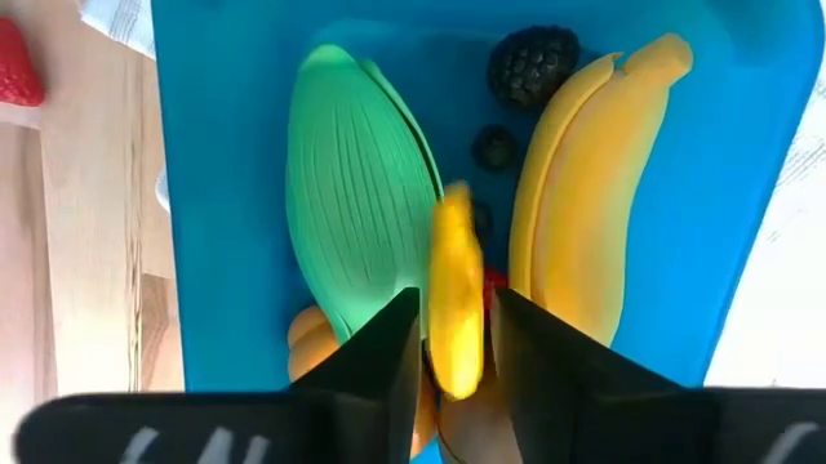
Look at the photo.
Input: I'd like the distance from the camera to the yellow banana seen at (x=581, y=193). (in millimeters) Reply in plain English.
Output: Relative to the camera, the yellow banana seen at (x=581, y=193) sits at a depth of 119mm.
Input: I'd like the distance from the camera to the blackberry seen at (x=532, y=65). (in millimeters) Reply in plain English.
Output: Relative to the camera, the blackberry seen at (x=532, y=65) sits at a depth of 122mm.
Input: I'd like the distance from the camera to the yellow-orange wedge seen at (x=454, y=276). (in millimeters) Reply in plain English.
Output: Relative to the camera, the yellow-orange wedge seen at (x=454, y=276) sits at a depth of 103mm.
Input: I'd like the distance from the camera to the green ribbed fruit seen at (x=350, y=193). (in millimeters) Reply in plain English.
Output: Relative to the camera, the green ribbed fruit seen at (x=350, y=193) sits at a depth of 114mm.
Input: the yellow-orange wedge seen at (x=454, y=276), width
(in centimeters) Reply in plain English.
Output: The physical width of the yellow-orange wedge seen at (x=454, y=276) comes out to 1.3cm.
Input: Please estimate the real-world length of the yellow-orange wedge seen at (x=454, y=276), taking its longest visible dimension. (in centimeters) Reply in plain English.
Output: The longest side of the yellow-orange wedge seen at (x=454, y=276) is approximately 5.7cm.
